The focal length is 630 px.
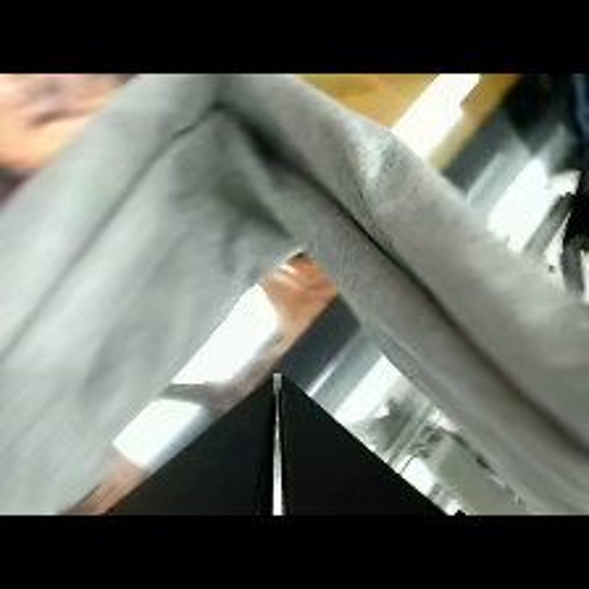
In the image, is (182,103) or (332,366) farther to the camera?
(332,366)

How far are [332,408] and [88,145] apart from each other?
0.28 metres

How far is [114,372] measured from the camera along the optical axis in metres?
0.36

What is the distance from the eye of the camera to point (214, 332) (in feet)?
1.34

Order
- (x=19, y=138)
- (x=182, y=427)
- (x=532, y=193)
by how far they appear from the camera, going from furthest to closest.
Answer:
1. (x=532, y=193)
2. (x=182, y=427)
3. (x=19, y=138)

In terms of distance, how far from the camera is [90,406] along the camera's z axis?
0.36 m

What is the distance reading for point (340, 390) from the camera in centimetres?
50.2

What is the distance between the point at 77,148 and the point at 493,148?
39.7 centimetres

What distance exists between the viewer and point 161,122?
33.9 centimetres

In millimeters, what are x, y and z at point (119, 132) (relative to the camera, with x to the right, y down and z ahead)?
(-80, -89, 325)

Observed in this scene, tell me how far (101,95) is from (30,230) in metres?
0.07

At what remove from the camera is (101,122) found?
0.32m

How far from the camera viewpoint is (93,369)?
0.35 meters

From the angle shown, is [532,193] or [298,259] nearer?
[298,259]

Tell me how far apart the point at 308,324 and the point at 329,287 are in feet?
0.10

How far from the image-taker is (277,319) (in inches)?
17.53

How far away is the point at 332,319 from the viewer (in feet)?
1.60

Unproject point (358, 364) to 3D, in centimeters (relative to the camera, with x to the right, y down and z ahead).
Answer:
(6.8, 4.8, 51.2)

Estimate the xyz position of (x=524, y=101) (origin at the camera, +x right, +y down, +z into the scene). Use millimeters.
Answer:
(231, -189, 583)

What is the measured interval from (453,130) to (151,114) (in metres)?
0.29

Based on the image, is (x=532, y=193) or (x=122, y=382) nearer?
(x=122, y=382)

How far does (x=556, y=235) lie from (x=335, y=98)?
367 mm

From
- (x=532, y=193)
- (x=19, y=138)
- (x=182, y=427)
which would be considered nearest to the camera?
(x=19, y=138)
